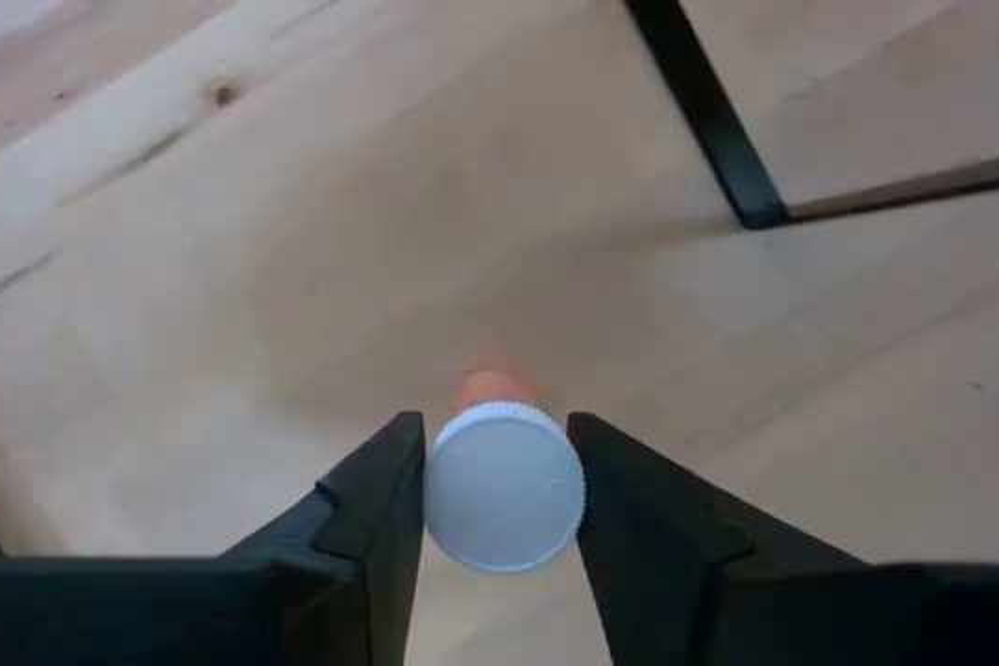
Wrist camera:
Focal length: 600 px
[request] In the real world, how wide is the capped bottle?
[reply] About 0.025 metres
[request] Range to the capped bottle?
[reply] About 0.092 metres
